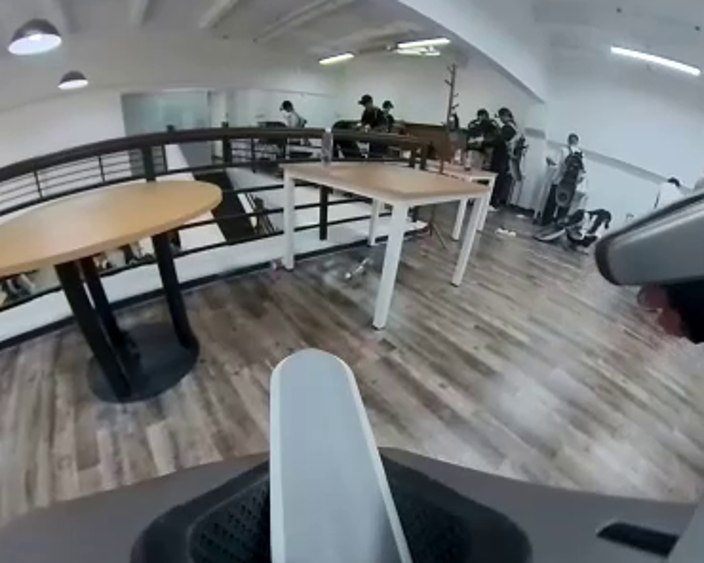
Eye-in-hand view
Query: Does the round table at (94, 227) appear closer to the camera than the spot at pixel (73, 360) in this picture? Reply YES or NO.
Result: YES.
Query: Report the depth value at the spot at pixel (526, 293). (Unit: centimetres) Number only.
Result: 218.9
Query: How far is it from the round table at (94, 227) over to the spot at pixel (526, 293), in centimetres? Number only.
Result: 265.4
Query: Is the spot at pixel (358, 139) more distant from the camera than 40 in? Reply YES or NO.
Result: YES.
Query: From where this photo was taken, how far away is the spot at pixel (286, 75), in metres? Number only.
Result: 6.139
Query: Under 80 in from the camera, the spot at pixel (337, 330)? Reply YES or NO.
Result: YES.
